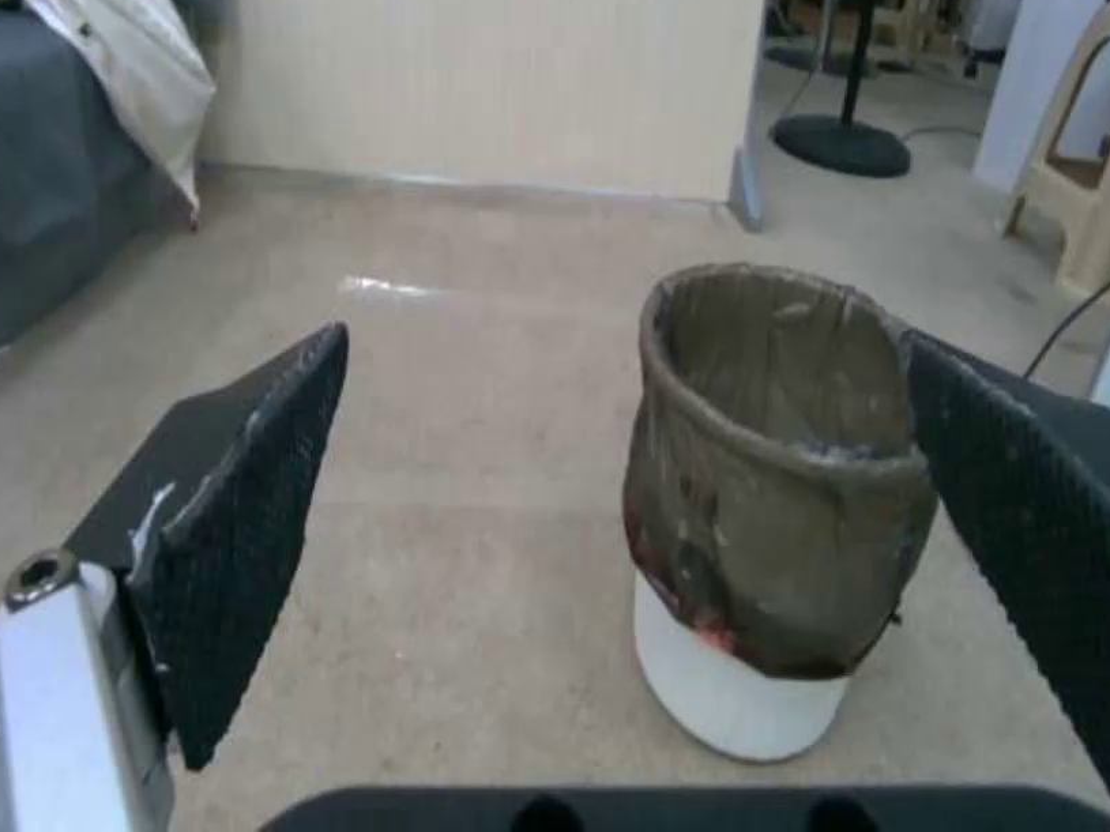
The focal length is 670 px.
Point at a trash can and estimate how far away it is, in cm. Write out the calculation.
Position in the image: (774, 507)
Edges: (623, 499), (928, 530)
Apparent size = sqrt((928 - 623)**2 + (530 - 499)**2) = 307 px
Actual size ~ 22.0 cm
Distance = focal length * actual size / apparent size = 670 * 22.0 / 307 = 48.0 cm
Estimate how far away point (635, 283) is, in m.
1.196
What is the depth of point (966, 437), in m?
0.103
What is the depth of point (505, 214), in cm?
136.7
